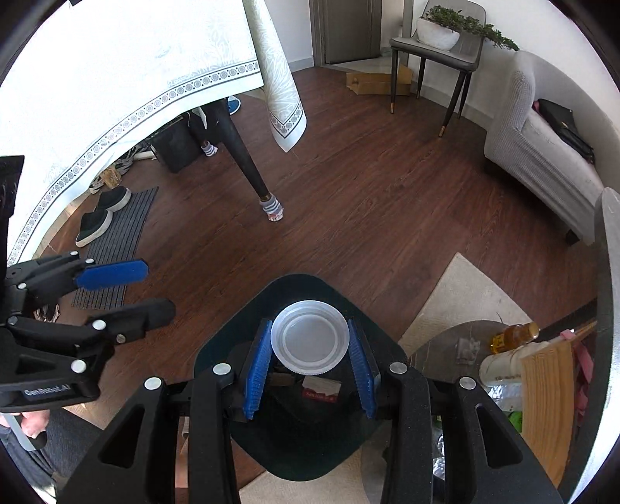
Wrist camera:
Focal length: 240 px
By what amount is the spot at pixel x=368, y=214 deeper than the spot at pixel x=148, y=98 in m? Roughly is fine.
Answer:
It's 0.49m deeper.
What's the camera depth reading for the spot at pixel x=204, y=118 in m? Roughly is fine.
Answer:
The camera is 0.75m from the spot at pixel x=204, y=118.
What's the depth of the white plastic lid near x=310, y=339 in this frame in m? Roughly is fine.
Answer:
I'd estimate 0.12m.
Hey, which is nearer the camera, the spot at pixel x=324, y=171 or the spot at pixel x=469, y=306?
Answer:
The nearer one is the spot at pixel x=469, y=306.
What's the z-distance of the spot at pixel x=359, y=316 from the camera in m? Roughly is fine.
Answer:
About 0.28m.
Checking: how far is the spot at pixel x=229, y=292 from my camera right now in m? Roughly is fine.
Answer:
0.61m.
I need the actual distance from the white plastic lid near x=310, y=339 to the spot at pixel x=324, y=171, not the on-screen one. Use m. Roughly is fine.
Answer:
That's roughly 0.78m.
